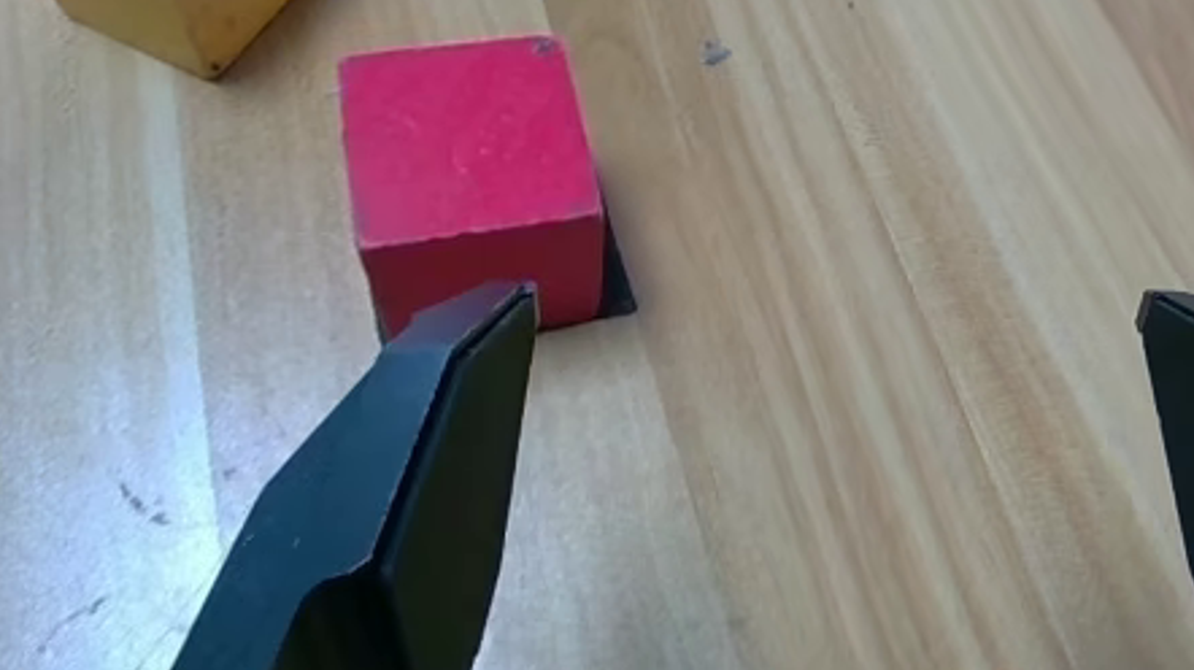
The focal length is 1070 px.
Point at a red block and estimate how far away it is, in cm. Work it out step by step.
Position in the image: (468, 149)
Edge pixels: (353, 200), (595, 175)
Size in pixels = sqrt((595 - 353)^2 + (200 - 175)^2) = 243 px
Real size ≈ 3.9 cm
Depth = focal length * real size / size in pixels = 1070 * 3.9 / 243 = 17.2 cm
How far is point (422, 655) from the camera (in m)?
0.084
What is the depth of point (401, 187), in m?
0.173
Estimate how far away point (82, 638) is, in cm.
17.0
